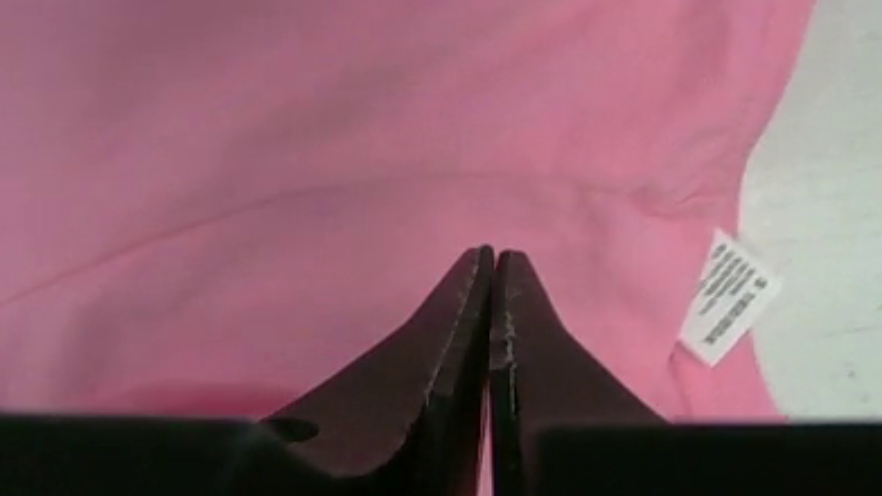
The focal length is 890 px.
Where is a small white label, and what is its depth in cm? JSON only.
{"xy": [725, 298], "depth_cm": 24.2}
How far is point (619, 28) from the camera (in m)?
0.22
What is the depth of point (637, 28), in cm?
22.1
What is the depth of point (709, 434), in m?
0.04
